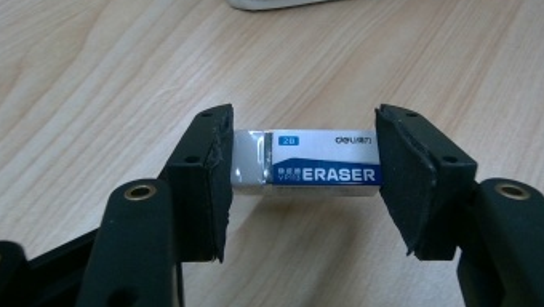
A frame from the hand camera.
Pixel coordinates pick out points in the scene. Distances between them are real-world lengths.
From the point at column 399, row 160 to the point at column 324, row 251 it is four centimetres.
The camera sees the eraser at column 308, row 168 at a depth of nine centimetres.
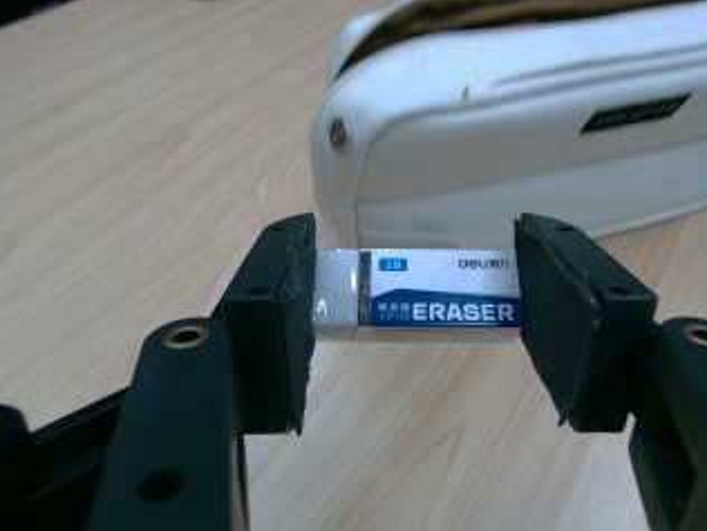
From the point at column 511, row 399 to the point at column 502, row 278 it is eleven centimetres.
The camera sees the point at column 493, row 144 at a depth of sixteen centimetres.
